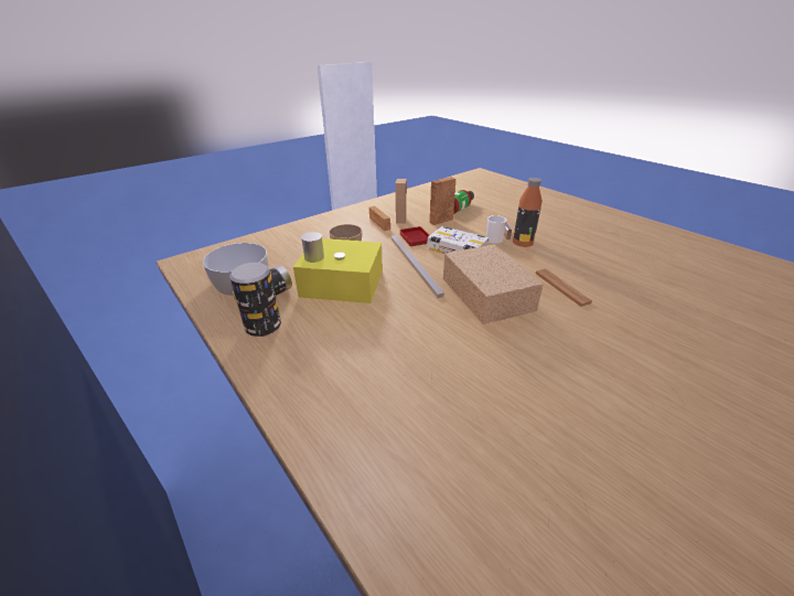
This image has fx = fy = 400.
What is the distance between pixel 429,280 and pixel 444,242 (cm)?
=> 14.8
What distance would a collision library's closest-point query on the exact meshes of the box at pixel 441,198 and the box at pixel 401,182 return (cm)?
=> 6.8
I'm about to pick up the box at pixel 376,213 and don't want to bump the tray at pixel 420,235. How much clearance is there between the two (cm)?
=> 3.5
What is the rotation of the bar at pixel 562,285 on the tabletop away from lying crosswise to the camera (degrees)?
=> 67
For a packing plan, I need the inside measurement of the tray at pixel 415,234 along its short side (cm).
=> 5.9
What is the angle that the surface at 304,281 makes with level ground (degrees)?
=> 90
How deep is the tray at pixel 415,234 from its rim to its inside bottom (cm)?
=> 1.0
